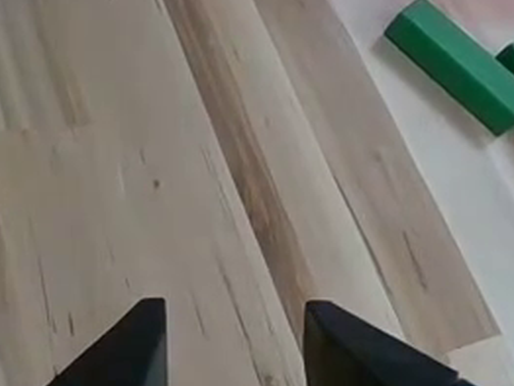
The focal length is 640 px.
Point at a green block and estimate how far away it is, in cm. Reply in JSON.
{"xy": [424, 32], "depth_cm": 29.7}
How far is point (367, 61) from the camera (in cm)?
29.8
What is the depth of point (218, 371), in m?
0.208
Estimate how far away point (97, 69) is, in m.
0.249
